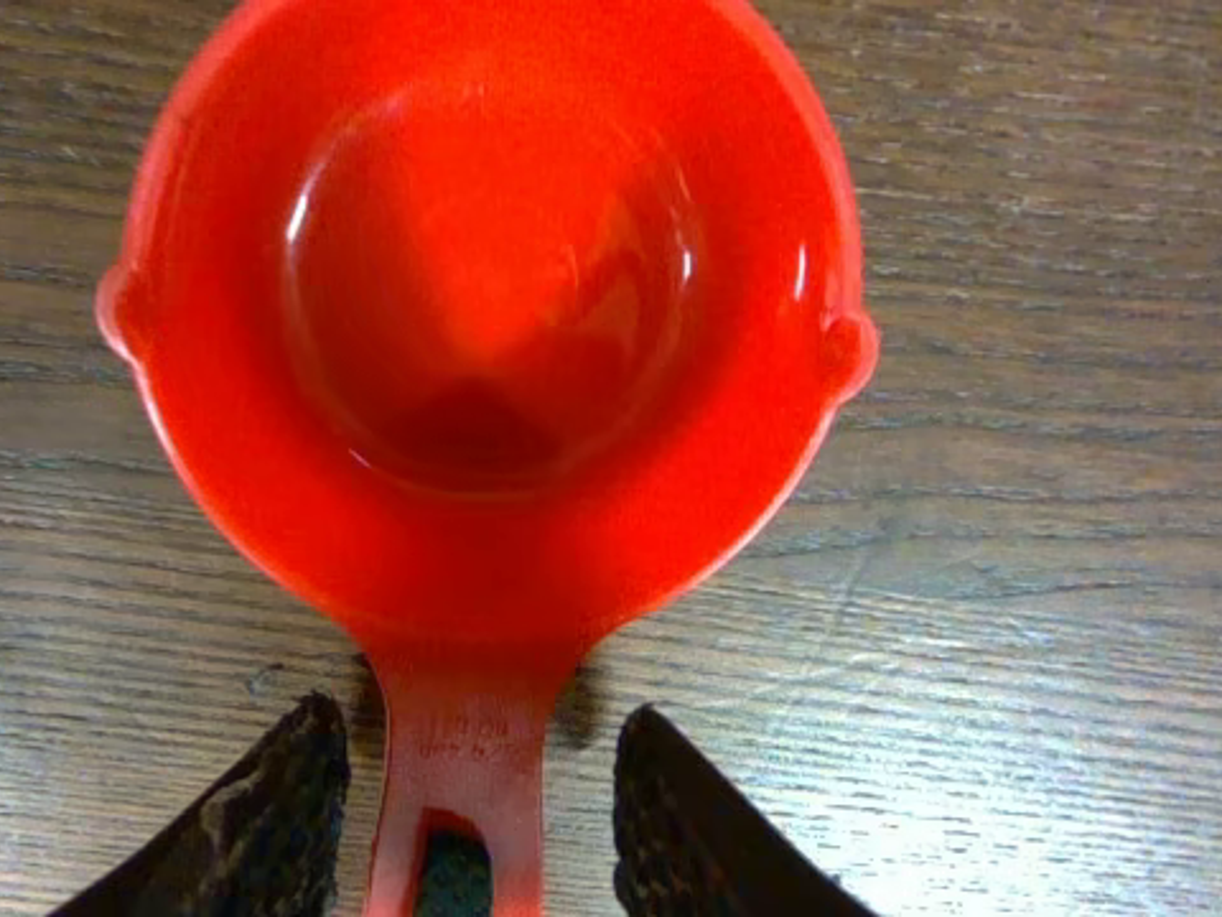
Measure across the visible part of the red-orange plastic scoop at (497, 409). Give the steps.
Actual span ~ 5.8 cm
Edge pixels: (228, 531), (857, 247)
Span in the image = sqrt((857 - 228)**2 + (531 - 247)**2) = 690 px
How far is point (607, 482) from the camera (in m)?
0.092
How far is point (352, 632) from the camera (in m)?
0.078
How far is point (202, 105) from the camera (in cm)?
6.6
